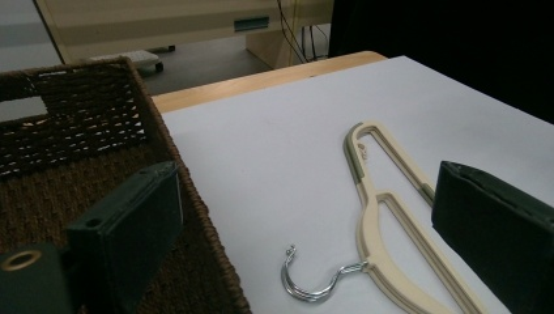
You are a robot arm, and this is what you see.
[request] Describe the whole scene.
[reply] A cream hanger with a metal hook lies on a white surface, with a dark brown woven basket to its left. Dark gripper fingers come in from both sides of the view. Behind the table are a grey floor, some furniture and a few cables.
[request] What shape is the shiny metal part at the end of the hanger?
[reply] A curved hook
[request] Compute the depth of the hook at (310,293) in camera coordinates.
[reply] Approx. 9.9 inches.
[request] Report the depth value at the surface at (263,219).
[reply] Approx. 12.1 inches.
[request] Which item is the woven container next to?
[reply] The clothes hanger
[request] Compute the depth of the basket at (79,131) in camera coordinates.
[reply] Approx. 13.1 inches.
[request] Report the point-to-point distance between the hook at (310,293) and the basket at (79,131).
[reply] Approx. 12.4 inches.
